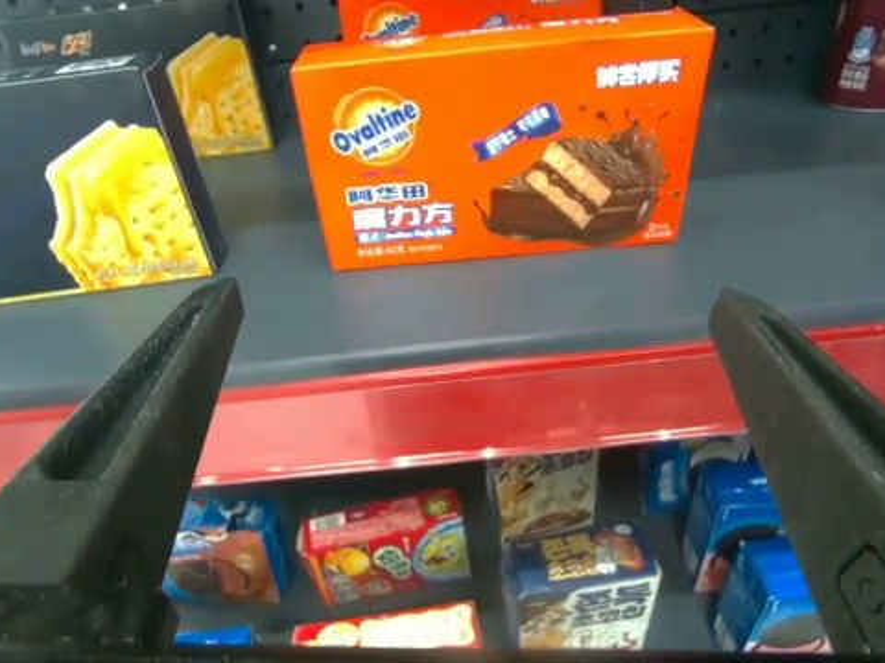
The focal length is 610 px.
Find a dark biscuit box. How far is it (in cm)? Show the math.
Pixel: (24, 194)
Endpoints: (12, 71), (39, 296)
Size in pixels = √((39 - 12)² + (296 - 71)²) = 227 px
Real size ≈ 10.4 cm
Depth = focal length · real size / size in pixels = 610 · 10.4 / 227 = 27.9 cm
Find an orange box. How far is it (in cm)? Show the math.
Pixel: (498, 139)
Endpoints: (308, 160), (697, 123)
Size in pixels = √((697 - 308)² + (160 - 123)²) = 391 px
Real size ≈ 16.8 cm
Depth = focal length · real size / size in pixels = 610 · 16.8 / 391 = 26.2 cm
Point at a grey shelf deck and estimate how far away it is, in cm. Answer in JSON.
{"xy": [852, 209], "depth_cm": 31.7}
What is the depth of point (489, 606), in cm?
49.8
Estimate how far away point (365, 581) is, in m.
0.513
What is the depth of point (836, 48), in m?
0.405
